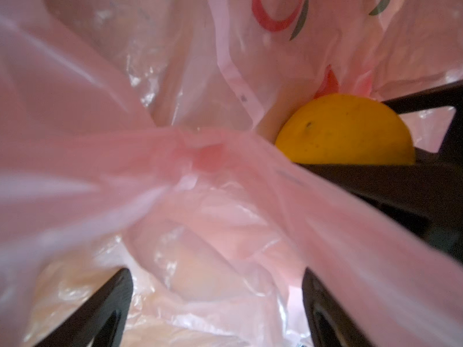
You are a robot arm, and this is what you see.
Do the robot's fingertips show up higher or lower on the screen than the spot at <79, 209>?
lower
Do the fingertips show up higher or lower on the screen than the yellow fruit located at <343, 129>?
lower
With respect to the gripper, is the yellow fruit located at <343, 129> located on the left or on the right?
right
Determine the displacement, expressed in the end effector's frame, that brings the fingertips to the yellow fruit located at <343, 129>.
right by 0.075 m, up by 0.055 m, forward by 0.048 m
